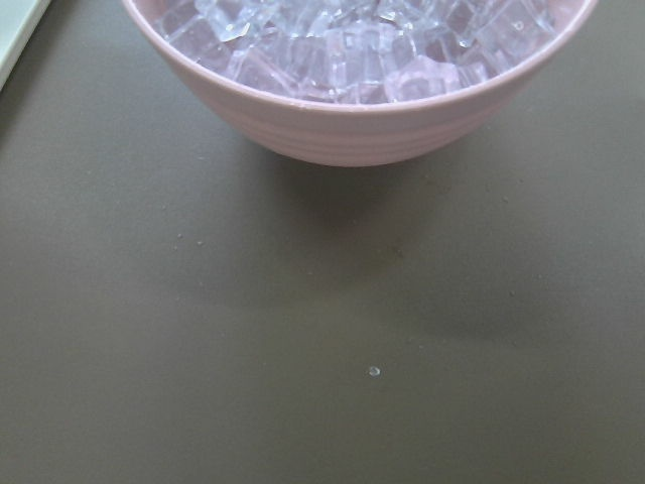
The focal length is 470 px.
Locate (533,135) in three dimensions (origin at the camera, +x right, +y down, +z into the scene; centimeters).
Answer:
(12.5, -6.5, 27.9)

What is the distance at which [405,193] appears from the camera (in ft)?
0.86

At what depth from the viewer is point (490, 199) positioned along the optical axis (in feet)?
0.86

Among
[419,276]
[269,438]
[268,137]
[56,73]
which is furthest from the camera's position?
[56,73]

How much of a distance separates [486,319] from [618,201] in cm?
10.8

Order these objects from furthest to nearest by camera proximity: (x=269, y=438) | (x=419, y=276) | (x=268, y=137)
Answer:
(x=419, y=276) → (x=269, y=438) → (x=268, y=137)

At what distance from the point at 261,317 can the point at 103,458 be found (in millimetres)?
96

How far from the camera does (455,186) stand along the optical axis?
26.6 cm

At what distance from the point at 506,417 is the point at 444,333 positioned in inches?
1.89

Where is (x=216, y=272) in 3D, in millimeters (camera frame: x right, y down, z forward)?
(-56, 15, 246)

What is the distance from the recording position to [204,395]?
0.736ft

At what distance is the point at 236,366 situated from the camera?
0.23 metres

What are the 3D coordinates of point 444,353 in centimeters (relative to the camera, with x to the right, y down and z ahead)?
(6.1, 5.4, 23.4)

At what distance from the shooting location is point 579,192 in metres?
0.27

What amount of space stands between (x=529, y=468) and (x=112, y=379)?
20.1 centimetres

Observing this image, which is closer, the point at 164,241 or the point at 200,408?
the point at 200,408

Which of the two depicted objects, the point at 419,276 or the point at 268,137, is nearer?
the point at 268,137

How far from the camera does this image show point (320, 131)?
0.16m

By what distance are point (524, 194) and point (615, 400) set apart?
115 mm

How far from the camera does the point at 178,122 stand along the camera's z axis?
0.28 metres

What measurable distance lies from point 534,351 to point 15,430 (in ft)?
0.83

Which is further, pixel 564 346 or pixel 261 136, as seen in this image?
pixel 564 346

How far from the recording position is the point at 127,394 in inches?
8.82
